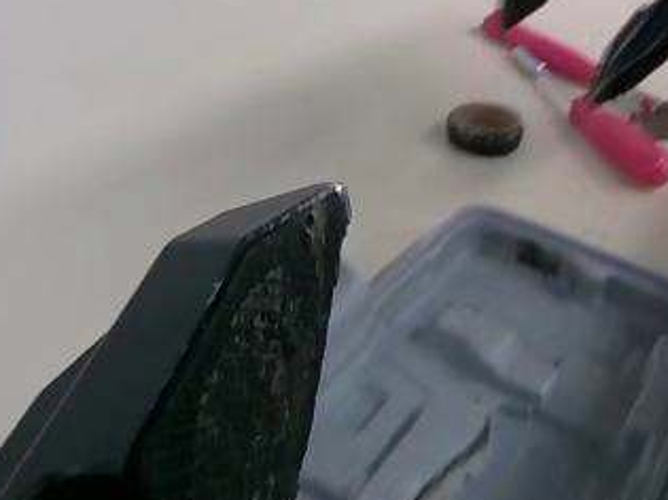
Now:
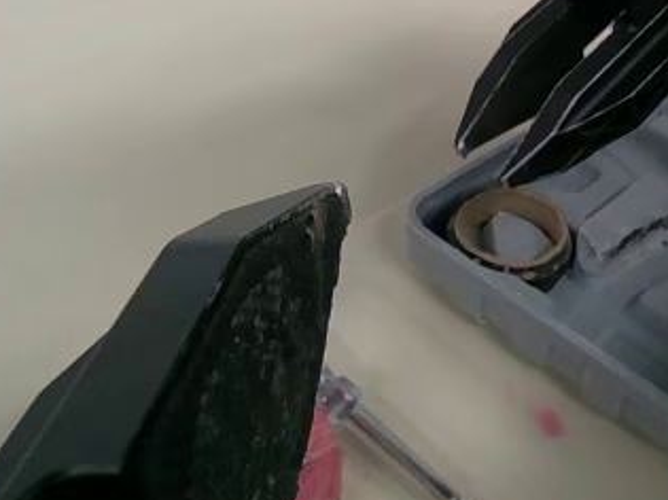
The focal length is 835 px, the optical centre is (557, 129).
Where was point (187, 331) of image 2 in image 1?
on the gripper
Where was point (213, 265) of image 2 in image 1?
on the gripper
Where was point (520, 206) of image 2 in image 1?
hidden
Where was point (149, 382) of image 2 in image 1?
on the gripper
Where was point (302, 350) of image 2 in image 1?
on the gripper
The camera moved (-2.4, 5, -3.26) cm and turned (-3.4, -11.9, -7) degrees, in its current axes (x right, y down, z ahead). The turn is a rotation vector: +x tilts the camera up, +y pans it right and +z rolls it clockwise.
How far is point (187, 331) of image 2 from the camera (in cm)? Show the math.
Same point in image 1: it moves with the camera, so can't triangulate
Depth by eye: about 6.3 cm
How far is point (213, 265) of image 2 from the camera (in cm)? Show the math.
Same point in image 1: it moves with the camera, so can't triangulate
Depth by eye: about 7.1 cm
